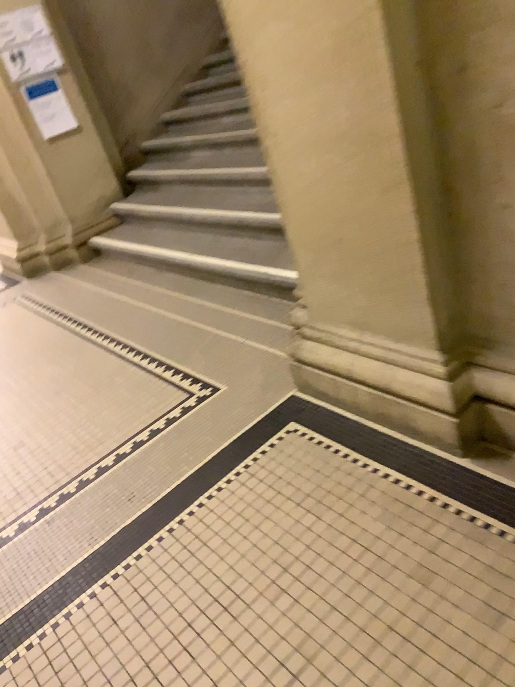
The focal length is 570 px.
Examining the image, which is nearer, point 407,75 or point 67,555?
point 407,75

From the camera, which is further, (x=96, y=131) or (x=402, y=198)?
(x=96, y=131)

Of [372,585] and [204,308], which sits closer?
[372,585]

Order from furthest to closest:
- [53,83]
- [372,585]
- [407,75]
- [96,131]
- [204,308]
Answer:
[96,131] → [53,83] → [204,308] → [372,585] → [407,75]

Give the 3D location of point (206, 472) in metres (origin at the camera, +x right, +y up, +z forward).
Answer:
(-0.17, -0.46, 1.91)

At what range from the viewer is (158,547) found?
5.50ft

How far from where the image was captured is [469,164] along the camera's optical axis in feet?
4.47

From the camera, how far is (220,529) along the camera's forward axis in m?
1.67

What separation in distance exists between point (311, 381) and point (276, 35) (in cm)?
115

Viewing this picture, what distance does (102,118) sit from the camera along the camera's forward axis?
468 centimetres

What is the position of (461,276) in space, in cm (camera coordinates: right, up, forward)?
(56, 16, 154)

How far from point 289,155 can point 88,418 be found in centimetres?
142

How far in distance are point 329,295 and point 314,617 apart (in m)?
0.98

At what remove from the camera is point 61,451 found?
229cm

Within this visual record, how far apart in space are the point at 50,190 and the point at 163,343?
7.76 feet

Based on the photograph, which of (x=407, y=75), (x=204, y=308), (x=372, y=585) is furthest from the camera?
(x=204, y=308)

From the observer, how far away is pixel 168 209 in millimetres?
4176

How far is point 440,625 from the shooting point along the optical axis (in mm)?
1239

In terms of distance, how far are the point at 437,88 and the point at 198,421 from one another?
140 cm

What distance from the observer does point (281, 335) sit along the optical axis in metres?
2.59

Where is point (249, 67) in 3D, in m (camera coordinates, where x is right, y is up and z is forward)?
(-0.02, 0.76, 1.61)

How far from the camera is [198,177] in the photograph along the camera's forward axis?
4309mm

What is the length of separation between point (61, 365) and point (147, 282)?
3.08 ft
